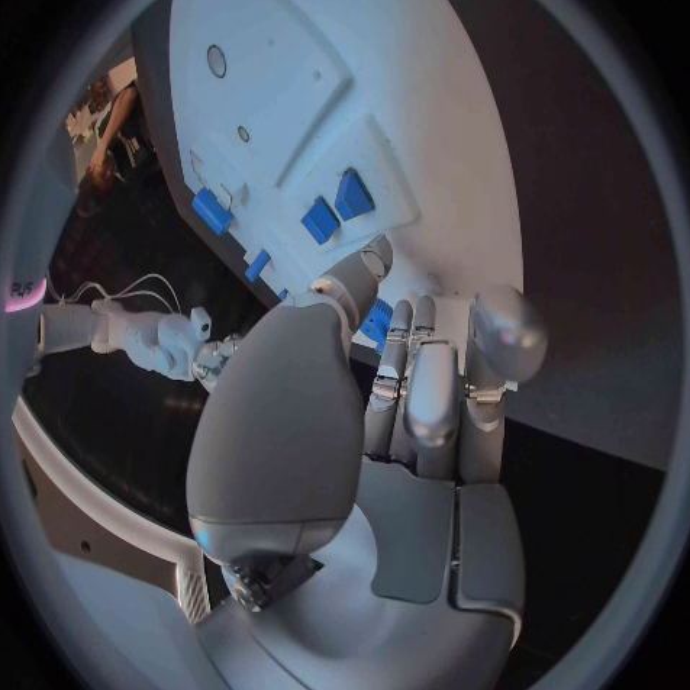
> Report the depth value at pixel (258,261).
Approximately 24.1cm
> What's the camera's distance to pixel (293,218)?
Approximately 16.6cm
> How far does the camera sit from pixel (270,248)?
Approximately 24.4cm
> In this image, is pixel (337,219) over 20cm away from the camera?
No
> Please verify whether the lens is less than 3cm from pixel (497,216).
No
